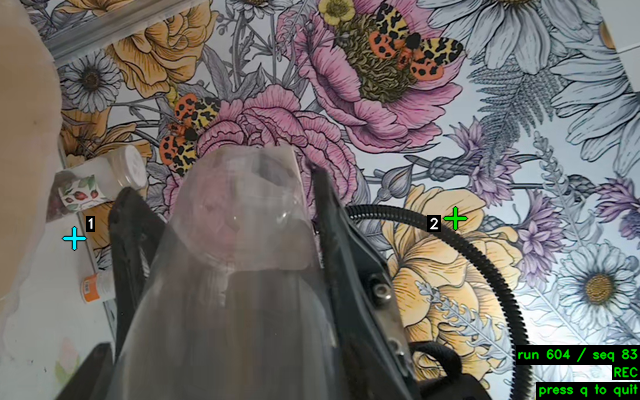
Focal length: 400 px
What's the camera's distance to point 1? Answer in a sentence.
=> From the viewpoint of this photo, point 1 is 61.2 cm away.
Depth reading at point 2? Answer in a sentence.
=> From the viewpoint of this photo, point 2 is 76.3 cm away.
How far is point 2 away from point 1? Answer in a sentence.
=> distance from point 2 to point 1 is roughly 65.2 cm
